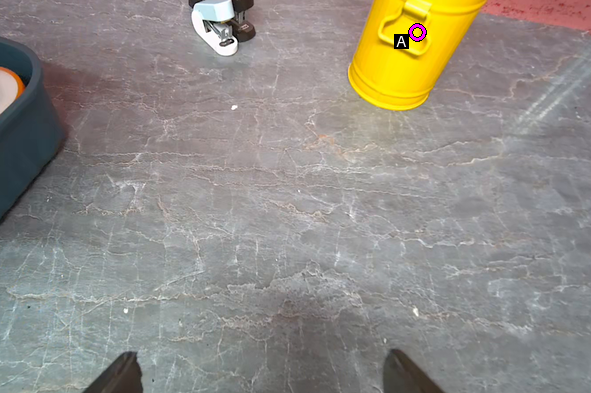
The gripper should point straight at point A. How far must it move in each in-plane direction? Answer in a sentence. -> Pointing the fingers straight at point A calls for a shift of 134 mm to the right and 94 mm up.
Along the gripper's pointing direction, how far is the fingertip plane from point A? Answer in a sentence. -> The remaining forward travel before the fingers are even with point A is 224 mm.
